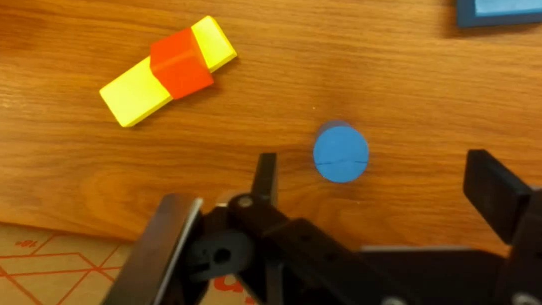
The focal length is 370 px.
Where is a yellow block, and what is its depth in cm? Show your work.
Position in the image: (134, 95)
Edge pixels: (123, 73), (150, 114)
Apparent size = sqrt((150 - 123)^2 + (114 - 73)^2) = 49 px
True size: about 3.1 cm
Distance = focal length * true size / apparent size = 370 * 3.1 / 49 = 23.4 cm
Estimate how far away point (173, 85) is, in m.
0.231
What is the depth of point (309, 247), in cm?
8.7
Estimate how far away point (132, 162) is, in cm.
26.4
